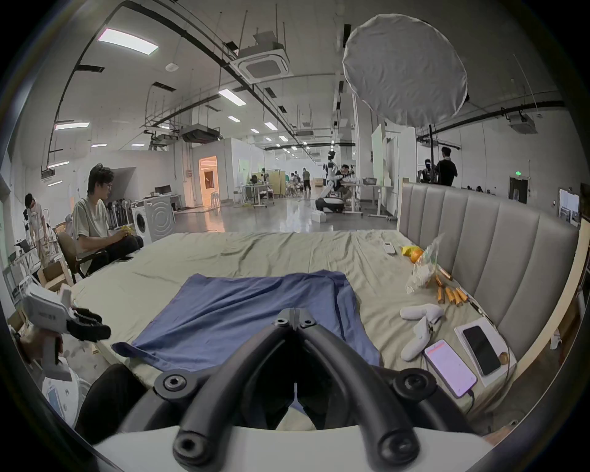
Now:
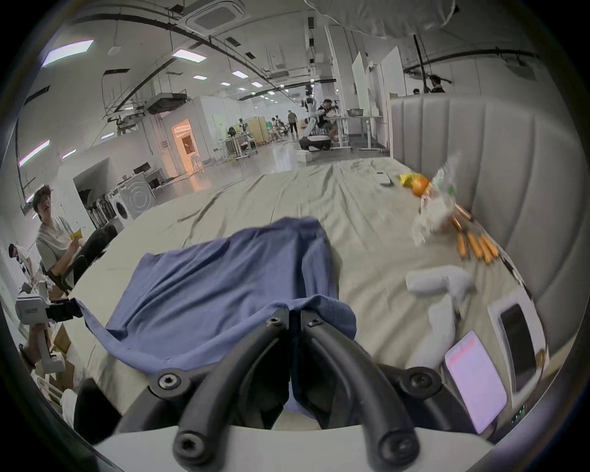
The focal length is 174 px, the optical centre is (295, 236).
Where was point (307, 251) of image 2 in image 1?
[339, 292]
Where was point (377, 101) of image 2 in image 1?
[390, 172]
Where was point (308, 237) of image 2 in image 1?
[338, 285]
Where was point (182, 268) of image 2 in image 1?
[239, 293]
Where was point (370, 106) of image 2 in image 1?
[383, 176]
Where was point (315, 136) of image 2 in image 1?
[330, 199]
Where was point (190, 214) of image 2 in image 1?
[233, 251]
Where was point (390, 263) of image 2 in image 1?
[390, 303]
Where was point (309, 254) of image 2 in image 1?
[341, 294]
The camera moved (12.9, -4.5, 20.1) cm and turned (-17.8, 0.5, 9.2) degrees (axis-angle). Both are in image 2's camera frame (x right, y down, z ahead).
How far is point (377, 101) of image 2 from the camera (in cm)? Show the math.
In image 1: (390, 172)
Lens distortion: too large to triangulate
Depth ≈ 262.7 cm
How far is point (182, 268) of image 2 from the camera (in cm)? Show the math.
In image 1: (239, 293)
Lens distortion: too large to triangulate
Depth ≈ 41.0 cm
